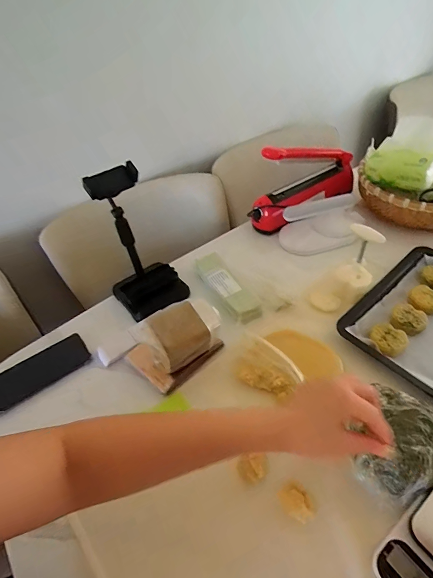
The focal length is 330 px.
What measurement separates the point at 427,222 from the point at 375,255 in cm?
12.6

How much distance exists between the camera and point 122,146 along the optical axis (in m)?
0.705

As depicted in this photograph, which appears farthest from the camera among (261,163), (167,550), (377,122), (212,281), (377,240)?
(377,122)

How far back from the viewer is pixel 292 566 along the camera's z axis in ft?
1.163

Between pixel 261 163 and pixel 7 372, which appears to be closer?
pixel 7 372

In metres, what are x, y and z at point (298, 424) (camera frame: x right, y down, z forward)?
(0.082, 0.134, 0.310)

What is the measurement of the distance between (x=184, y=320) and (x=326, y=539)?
336 mm

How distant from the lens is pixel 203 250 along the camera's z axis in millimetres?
766

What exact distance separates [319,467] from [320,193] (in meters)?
0.622

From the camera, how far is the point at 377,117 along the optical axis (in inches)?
48.19

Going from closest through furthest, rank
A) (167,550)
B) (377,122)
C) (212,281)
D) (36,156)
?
(167,550) → (212,281) → (36,156) → (377,122)

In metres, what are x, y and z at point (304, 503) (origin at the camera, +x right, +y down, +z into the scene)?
(0.105, 0.254, 0.365)

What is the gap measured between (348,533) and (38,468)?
1.123 ft

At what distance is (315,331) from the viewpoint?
1.939 ft

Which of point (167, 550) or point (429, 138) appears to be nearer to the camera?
point (167, 550)

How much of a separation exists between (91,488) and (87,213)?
0.572m

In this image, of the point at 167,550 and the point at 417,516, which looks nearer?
the point at 417,516

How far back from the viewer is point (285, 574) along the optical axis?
1.154ft

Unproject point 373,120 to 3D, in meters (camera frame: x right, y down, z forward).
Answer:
(0.599, -0.635, 1.230)

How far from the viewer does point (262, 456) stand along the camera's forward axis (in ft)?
1.372

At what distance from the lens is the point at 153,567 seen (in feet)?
1.241

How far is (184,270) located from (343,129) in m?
0.930

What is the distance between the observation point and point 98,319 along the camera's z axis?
63.9 cm
